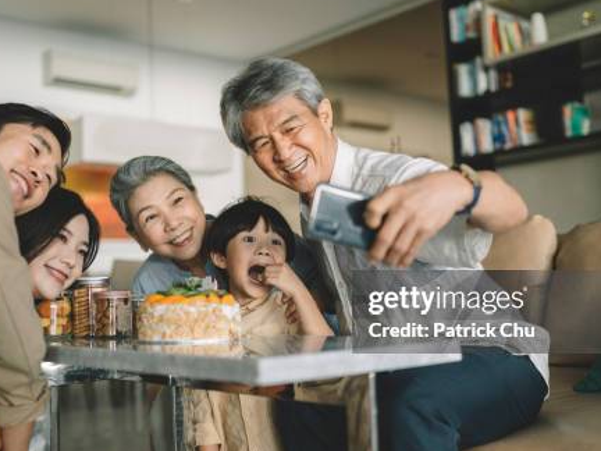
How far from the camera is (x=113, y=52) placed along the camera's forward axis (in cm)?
615

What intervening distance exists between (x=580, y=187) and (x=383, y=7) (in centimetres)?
213

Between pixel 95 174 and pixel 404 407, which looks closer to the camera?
pixel 404 407

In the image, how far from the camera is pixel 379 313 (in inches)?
62.7

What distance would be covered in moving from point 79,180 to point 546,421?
193 inches

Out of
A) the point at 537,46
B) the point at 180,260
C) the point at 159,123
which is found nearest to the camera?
the point at 180,260

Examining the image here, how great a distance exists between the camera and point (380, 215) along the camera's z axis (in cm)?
100

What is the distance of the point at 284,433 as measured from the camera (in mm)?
1316

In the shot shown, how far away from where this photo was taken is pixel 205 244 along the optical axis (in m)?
1.94

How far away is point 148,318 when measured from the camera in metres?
1.34

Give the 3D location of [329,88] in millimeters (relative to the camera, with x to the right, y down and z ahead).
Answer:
(249, -1201, 6476)

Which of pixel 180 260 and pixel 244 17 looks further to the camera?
pixel 244 17

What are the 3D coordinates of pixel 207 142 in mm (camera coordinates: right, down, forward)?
(-761, -680, 6045)

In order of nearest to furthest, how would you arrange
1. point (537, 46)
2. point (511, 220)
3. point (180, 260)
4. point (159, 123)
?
point (511, 220)
point (180, 260)
point (537, 46)
point (159, 123)

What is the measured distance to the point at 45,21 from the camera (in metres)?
5.68

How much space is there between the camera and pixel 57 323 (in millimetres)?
1697

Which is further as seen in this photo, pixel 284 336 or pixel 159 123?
pixel 159 123

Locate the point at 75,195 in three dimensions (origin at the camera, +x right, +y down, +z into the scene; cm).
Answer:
(-54, -7, 176)

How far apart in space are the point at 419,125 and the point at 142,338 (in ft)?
15.9

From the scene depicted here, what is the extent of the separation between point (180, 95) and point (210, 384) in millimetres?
5520

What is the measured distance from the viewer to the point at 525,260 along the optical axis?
221 cm

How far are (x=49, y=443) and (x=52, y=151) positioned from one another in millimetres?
584

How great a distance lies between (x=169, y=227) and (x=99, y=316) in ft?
1.41
